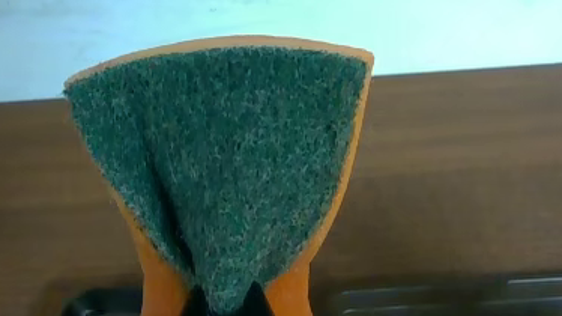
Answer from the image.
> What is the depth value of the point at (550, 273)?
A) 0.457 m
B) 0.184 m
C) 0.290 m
A
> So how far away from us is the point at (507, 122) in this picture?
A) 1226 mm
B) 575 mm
B
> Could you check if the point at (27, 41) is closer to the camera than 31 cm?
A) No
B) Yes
A
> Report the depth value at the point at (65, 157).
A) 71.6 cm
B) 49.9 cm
B
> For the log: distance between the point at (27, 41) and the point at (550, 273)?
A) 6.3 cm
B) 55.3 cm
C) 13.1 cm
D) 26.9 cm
B
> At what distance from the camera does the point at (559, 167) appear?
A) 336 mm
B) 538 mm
B
